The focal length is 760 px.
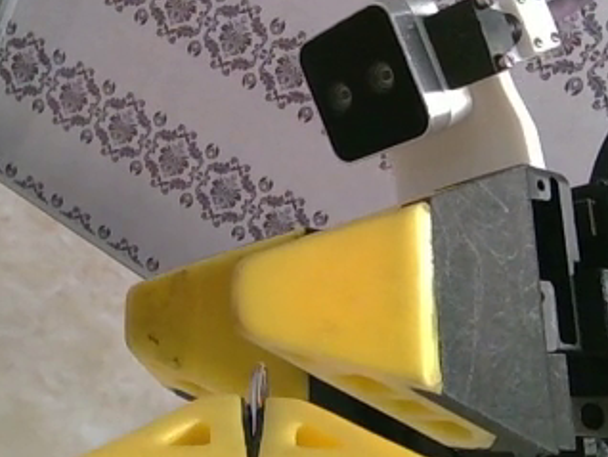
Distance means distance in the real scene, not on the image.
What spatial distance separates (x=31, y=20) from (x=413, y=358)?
674 millimetres

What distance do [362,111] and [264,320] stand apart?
101 mm

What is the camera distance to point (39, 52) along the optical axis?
0.713 metres

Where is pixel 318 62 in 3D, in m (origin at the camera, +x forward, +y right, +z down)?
(0.232, 0.004, -0.052)

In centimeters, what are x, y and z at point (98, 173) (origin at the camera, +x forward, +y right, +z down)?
(73.4, -20.4, -5.5)

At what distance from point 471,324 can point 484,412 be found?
1.6 centimetres

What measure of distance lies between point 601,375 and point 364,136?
9.3 cm

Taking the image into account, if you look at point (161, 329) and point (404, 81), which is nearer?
point (161, 329)

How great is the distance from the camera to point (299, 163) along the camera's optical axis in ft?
2.241

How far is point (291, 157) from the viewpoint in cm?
68.3

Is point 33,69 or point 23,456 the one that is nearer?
point 23,456

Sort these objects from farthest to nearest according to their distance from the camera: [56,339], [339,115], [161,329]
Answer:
[56,339]
[339,115]
[161,329]

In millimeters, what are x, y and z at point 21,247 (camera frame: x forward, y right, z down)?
(595, -228, 16)

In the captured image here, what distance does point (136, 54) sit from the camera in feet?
2.262

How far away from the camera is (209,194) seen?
28.01 inches

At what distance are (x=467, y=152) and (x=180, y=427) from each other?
15.5 cm

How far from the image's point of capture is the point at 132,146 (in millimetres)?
717

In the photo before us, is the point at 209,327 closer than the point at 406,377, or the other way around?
the point at 406,377

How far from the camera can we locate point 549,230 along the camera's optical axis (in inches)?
7.00

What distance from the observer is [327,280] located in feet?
0.468

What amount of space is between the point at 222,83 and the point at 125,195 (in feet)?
0.505

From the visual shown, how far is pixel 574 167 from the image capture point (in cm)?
62.9

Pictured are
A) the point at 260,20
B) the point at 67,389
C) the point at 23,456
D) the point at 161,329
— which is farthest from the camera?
the point at 260,20
